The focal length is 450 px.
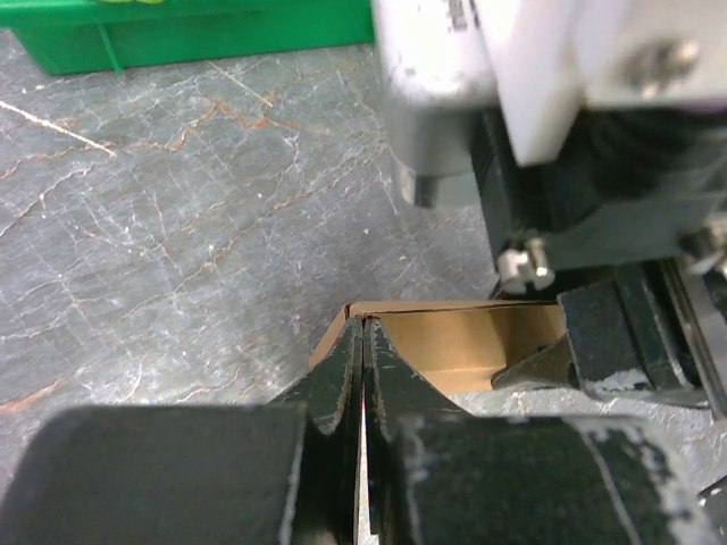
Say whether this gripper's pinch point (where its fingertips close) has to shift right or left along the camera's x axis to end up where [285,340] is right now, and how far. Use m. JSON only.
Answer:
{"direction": "left", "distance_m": 0.042}

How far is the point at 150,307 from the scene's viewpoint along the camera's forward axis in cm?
21.7

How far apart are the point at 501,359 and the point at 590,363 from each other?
8.7cm

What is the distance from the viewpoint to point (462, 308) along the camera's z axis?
17.0 centimetres

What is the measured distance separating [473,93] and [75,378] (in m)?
0.223

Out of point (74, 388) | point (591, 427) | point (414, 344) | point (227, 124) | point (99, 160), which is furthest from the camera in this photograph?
point (227, 124)

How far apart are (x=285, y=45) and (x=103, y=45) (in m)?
0.097

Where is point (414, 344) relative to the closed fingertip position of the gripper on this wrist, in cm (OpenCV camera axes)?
(1.8, 0.6, 1.0)

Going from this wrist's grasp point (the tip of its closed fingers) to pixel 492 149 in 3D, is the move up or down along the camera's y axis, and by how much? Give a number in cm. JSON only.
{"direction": "up", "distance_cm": 3.3}

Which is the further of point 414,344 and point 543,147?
point 414,344

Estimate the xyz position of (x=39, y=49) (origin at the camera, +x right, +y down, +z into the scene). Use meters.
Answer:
(-0.155, -0.105, 0.206)

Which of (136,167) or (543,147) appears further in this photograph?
(136,167)

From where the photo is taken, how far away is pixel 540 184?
0.045 metres

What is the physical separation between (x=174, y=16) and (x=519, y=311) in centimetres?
20.8

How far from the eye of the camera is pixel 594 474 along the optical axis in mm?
31

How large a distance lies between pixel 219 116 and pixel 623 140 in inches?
9.82

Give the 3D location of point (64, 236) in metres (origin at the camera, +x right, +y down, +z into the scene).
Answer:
(-0.148, -0.018, 0.213)

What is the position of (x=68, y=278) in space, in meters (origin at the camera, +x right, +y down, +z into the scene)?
(-0.143, 0.002, 0.210)

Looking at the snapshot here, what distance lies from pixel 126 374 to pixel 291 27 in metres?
0.201

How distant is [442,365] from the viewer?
162 mm

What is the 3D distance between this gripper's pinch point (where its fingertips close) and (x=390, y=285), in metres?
0.108

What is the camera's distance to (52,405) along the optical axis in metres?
0.196

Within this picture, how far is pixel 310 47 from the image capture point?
0.273 meters

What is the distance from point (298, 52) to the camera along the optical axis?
0.899 feet

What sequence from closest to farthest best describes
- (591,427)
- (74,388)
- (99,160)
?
1. (591,427)
2. (74,388)
3. (99,160)

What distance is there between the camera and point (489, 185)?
4.9 cm
